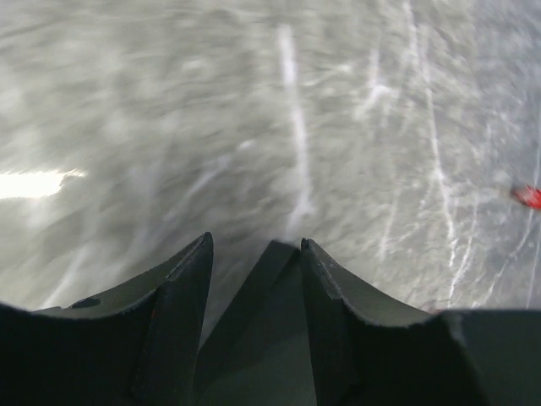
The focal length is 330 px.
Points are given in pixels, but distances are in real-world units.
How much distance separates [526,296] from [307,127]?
261 millimetres

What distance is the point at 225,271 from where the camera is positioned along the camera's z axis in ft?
0.54

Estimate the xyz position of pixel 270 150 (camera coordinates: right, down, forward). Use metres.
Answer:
(0.001, -0.028, 0.174)

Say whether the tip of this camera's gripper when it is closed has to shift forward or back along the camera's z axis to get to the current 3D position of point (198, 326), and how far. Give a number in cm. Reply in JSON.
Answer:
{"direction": "back", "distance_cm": 2.7}

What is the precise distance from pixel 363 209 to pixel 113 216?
0.14 meters

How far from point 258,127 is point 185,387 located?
0.393ft

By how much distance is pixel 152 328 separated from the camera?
7.6 cm

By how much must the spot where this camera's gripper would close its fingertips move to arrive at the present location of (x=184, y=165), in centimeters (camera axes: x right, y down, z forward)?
(-3.4, -3.6, 0.5)

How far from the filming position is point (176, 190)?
15.3 cm

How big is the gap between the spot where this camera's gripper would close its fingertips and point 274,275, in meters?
0.04

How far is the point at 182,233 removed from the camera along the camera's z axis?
15.5cm

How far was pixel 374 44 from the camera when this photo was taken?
0.20m

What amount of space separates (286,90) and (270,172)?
0.04 m

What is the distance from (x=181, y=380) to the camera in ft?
0.33

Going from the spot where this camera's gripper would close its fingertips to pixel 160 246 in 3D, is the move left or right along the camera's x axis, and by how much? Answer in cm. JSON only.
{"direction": "left", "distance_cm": 4.4}

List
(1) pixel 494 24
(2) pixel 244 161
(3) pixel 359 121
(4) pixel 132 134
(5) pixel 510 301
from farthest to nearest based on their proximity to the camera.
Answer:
(5) pixel 510 301
(1) pixel 494 24
(3) pixel 359 121
(2) pixel 244 161
(4) pixel 132 134

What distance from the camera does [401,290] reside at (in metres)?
0.22

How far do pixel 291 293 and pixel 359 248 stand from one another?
5.3 cm

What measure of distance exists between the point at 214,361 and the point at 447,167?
20.1 cm

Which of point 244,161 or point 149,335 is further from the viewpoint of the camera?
point 244,161

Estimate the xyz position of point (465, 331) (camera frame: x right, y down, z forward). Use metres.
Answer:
(0.019, 0.012, 0.032)

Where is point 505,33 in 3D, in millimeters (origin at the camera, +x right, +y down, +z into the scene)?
(187, -136, 260)

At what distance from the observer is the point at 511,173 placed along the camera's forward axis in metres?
0.27

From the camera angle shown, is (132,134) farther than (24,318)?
Yes

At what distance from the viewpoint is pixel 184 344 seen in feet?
0.34

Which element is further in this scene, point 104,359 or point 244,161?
point 244,161

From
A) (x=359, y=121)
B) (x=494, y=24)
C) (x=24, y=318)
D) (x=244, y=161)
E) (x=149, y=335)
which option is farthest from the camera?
(x=494, y=24)
